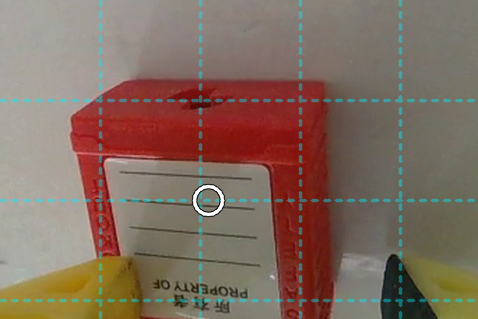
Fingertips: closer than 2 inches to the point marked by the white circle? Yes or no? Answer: Yes
